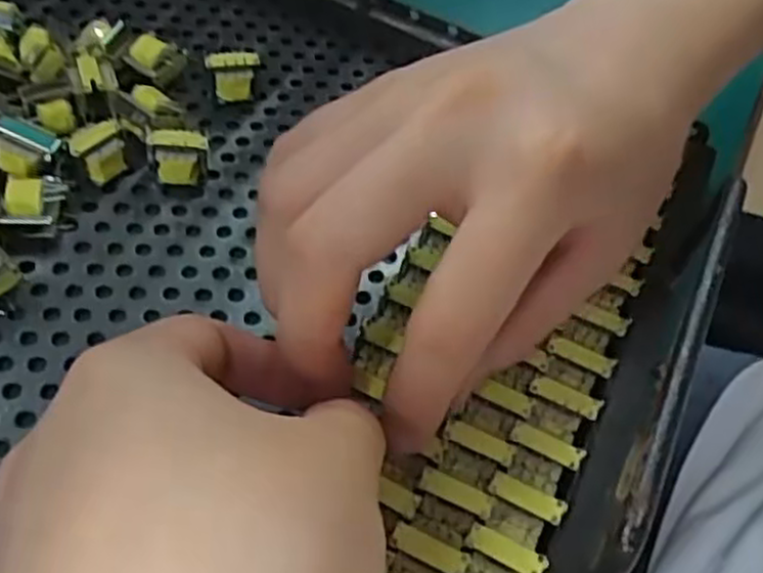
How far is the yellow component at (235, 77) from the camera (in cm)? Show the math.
Opposite edges: (204, 64), (260, 64)
Actual span ≈ 2.1 cm
Apparent span = 260 − 204 = 56 px
Focal length ≈ 790 px
Depth = focal length × actual span ÷ apparent span = 790 × 2.1 ÷ 56 = 29.6 cm
